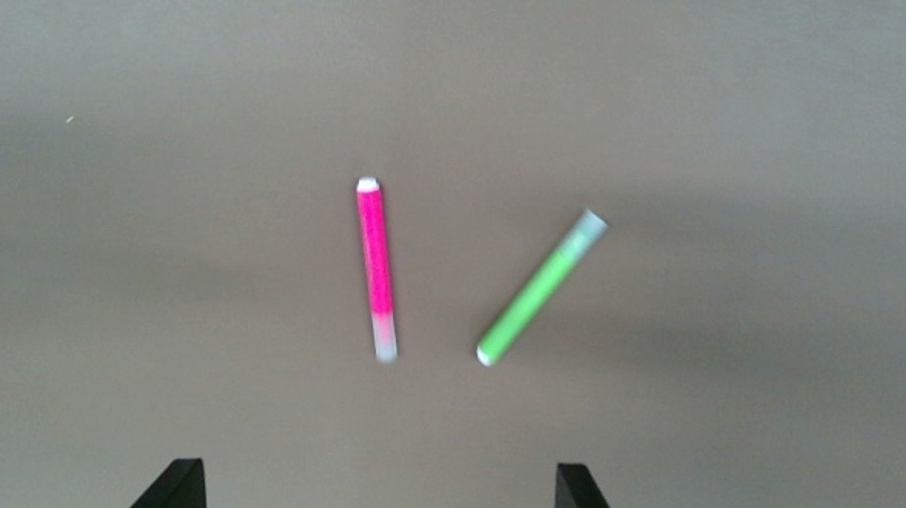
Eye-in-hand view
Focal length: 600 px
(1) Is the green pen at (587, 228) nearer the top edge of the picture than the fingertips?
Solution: yes
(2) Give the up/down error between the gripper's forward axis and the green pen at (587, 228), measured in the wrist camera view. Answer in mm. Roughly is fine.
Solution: 53 up
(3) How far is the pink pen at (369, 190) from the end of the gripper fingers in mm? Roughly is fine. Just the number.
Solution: 264
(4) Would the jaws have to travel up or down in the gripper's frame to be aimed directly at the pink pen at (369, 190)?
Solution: up
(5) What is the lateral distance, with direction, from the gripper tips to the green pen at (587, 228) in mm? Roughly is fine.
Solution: 123 right
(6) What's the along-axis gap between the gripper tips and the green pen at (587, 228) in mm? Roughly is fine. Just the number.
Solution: 248
